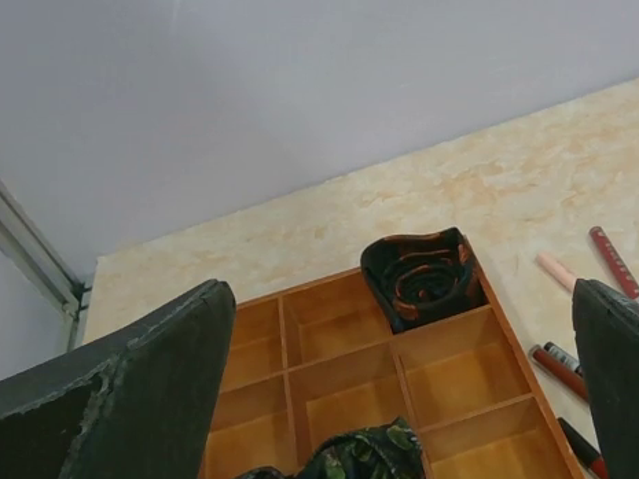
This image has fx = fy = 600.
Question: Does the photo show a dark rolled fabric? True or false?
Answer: True

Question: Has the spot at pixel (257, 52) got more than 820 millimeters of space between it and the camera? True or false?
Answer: False

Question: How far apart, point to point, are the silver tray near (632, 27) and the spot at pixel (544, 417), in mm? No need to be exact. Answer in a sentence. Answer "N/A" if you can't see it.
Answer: N/A

